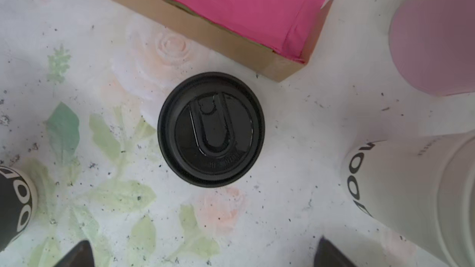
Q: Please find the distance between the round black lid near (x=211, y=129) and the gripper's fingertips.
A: The round black lid near (x=211, y=129) lies roughly 12.0 cm from the fingertips.
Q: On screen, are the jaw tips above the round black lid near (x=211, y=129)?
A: No.
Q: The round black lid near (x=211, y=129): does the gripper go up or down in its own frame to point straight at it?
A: To aim directly at the round black lid near (x=211, y=129), the end effector must shift, in its own frame, down.
